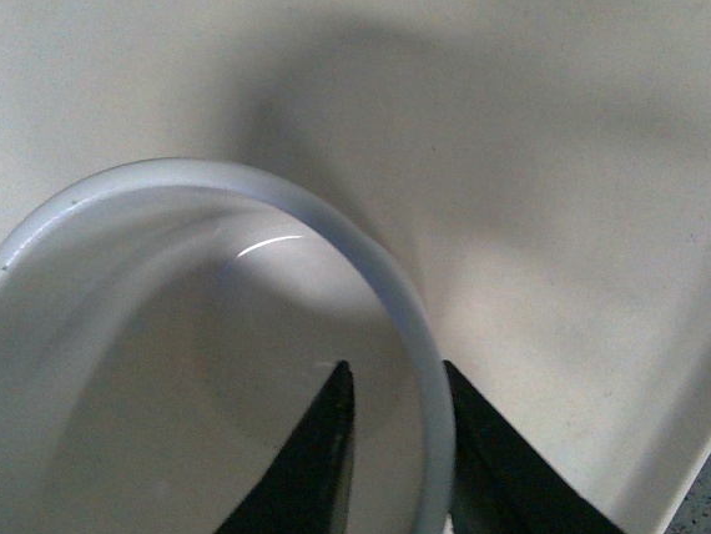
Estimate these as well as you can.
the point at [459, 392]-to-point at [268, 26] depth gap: 8 centimetres.
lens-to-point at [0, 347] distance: 9 centimetres.
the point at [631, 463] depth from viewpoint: 14 centimetres.
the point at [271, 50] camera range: 17 centimetres.
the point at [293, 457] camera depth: 7 centimetres.
